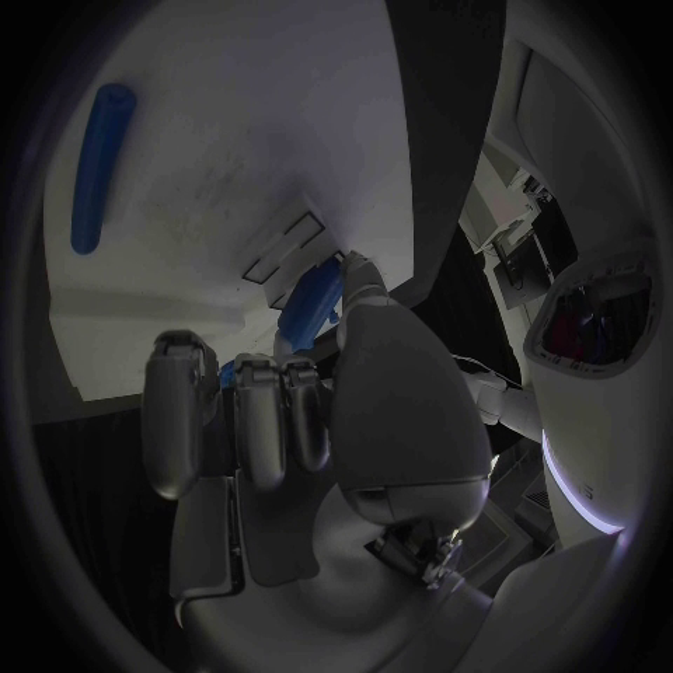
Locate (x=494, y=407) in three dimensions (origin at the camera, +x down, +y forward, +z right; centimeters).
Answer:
(15.4, 38.2, 43.5)

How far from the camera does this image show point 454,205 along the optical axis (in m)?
0.164

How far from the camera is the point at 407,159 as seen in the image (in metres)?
0.094

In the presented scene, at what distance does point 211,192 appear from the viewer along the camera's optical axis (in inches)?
2.55

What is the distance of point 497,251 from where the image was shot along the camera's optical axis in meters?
0.996

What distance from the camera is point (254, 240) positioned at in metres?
0.103

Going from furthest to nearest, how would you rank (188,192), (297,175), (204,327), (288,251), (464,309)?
(464,309) > (204,327) > (288,251) > (297,175) > (188,192)

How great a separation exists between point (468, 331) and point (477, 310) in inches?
5.09

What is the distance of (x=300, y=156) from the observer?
0.072m

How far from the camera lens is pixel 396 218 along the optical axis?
0.147m

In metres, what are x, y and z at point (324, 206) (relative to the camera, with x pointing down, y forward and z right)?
(-0.064, 0.106, -0.005)

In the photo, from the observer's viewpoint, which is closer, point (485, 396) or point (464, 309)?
point (485, 396)

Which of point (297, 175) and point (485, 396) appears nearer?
point (297, 175)

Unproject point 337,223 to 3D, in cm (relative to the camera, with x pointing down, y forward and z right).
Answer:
(-6.4, 12.4, 0.4)

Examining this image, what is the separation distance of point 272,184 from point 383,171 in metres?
0.068

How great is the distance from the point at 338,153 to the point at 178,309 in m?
0.129

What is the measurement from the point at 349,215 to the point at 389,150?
0.045m

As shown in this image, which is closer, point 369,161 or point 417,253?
point 369,161

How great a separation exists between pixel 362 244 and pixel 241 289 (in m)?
0.108

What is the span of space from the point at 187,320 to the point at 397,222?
0.604 ft

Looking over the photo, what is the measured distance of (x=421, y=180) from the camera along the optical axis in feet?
0.378

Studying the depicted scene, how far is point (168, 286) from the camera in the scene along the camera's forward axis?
0.092 meters

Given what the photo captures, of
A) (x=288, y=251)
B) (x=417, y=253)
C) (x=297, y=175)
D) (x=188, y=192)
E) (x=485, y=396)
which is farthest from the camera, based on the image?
(x=485, y=396)
